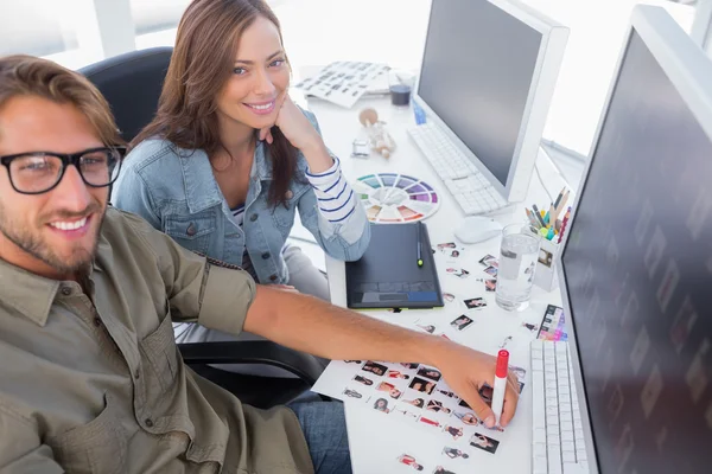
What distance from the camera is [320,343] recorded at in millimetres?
1224

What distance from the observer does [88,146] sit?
0.96 m

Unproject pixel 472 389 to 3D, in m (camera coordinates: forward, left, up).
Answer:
(1.08, -0.20, -0.26)

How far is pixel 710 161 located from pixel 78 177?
32.5 inches

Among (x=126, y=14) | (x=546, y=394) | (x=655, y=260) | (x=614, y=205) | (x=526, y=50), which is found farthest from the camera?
(x=126, y=14)

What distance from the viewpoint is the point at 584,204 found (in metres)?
1.03

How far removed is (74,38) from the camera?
308 cm

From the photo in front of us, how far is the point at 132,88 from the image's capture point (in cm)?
162

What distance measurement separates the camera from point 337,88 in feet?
7.64

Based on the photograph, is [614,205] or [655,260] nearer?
[655,260]

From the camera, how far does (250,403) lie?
1362 mm

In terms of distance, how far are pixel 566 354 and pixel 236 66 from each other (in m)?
0.92

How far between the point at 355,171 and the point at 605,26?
1.09 m

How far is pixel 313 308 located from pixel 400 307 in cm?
18

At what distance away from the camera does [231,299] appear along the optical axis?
127 centimetres

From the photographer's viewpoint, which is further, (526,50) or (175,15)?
(175,15)

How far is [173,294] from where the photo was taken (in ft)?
4.07

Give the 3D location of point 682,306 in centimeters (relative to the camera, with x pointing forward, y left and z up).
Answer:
(63, -33, -7)

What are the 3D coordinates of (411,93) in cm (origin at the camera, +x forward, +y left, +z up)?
(226, -20, 52)

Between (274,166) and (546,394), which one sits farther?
(274,166)

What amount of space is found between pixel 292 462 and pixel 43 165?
26.6 inches

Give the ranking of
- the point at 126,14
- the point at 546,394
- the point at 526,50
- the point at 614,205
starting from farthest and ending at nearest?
the point at 126,14
the point at 526,50
the point at 546,394
the point at 614,205

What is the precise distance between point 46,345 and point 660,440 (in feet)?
2.68
